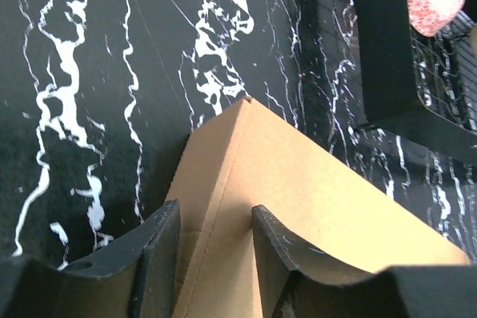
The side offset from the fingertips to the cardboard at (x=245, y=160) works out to 1.3cm to the right.
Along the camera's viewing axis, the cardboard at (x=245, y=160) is 15.4cm out.
